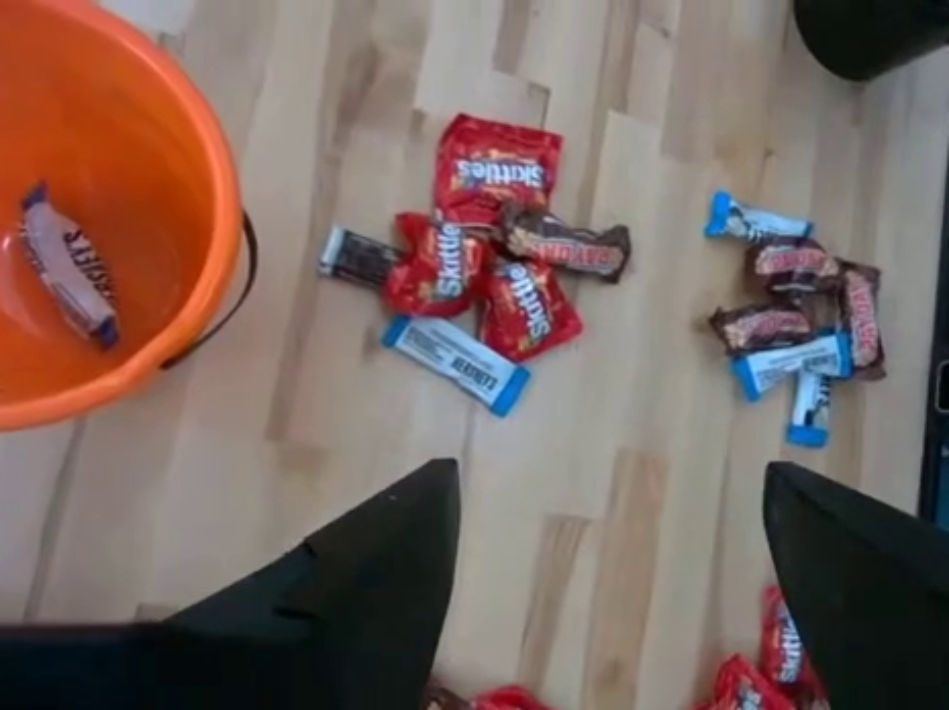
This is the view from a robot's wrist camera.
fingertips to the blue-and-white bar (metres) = 0.352
